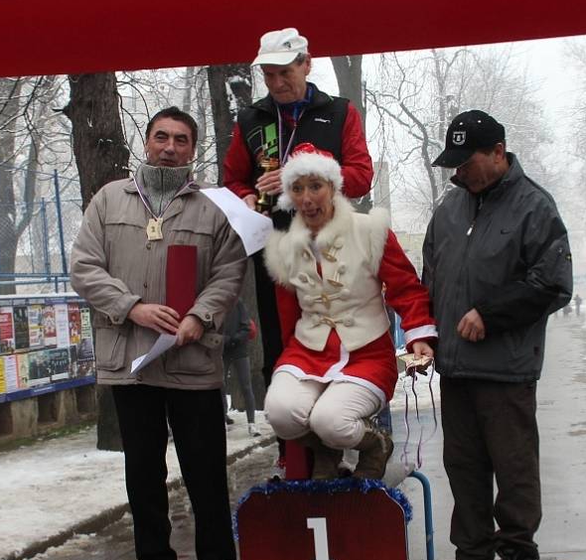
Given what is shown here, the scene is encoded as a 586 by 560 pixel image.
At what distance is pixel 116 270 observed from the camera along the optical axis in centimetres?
501

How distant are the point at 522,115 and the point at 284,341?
39.7 metres

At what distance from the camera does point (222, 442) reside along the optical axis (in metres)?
5.09

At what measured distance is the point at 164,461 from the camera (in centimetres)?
508

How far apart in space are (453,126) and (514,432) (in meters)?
1.29

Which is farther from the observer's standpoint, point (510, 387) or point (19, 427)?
point (19, 427)

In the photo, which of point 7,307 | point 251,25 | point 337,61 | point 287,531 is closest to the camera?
point 287,531

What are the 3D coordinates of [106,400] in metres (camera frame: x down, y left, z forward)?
(1.23, 1.90, 11.47)

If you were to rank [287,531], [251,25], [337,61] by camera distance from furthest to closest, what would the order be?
[337,61] > [251,25] > [287,531]

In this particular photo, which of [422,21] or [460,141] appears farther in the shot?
[422,21]

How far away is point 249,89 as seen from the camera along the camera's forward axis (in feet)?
47.8

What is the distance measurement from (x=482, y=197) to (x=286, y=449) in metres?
1.35

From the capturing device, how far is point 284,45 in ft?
15.9

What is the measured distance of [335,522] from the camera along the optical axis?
175 inches

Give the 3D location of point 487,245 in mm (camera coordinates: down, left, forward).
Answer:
(-142, -800, 4660)

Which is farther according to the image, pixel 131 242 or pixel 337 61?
pixel 337 61

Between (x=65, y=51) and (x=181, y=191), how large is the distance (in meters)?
1.23

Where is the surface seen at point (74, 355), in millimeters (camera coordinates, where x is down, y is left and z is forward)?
(1002, 2875, 14839)

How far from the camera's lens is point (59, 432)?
545 inches

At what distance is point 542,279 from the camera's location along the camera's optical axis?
4531 mm

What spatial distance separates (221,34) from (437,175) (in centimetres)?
3385

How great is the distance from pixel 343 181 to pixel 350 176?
3.3 inches

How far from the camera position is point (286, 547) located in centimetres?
449
